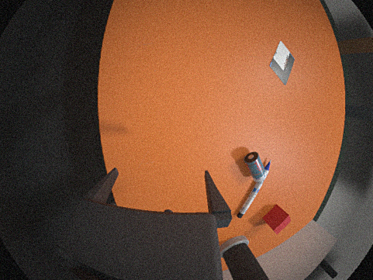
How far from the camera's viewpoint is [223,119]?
0.595ft

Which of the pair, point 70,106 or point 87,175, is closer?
point 70,106

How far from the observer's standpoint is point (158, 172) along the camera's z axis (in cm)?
18.2

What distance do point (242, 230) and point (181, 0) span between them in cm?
49.4

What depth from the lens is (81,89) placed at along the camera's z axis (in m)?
0.417

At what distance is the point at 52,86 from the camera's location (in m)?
0.239

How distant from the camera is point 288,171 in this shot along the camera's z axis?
0.793 feet

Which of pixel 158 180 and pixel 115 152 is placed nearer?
pixel 115 152

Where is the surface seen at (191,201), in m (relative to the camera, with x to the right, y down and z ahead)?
(0.009, 0.102, 0.205)

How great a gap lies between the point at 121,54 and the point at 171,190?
21.0 centimetres

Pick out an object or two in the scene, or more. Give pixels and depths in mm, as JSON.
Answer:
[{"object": "block", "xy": [277, 218], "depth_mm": 229}, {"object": "marker", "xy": [252, 194], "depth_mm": 218}, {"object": "battery", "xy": [255, 166], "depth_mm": 182}, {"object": "card", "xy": [282, 63], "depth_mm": 177}]

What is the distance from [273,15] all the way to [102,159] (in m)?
0.917

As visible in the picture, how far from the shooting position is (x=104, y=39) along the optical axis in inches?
4.85

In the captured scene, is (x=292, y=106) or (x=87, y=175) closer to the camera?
(x=292, y=106)

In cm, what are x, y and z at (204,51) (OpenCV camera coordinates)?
(2.4, -12.2, 15.4)

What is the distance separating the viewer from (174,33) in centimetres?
14.0

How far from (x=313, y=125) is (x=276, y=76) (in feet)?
0.636

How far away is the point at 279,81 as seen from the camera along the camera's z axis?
0.606 feet
